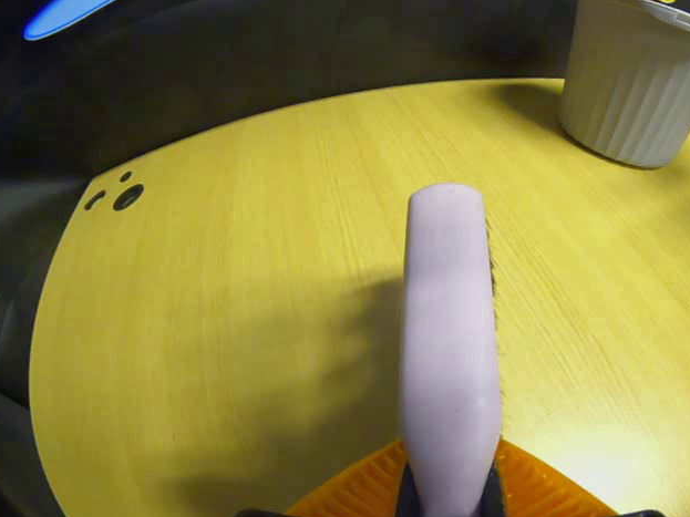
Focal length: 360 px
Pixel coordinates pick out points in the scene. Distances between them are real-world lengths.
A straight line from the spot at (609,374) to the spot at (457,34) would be 520 mm long.
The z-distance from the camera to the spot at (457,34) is 403 mm.
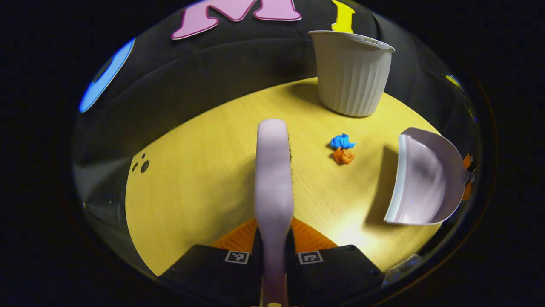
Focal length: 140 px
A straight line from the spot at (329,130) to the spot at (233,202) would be 240 mm long.
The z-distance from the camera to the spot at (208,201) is 206 mm.
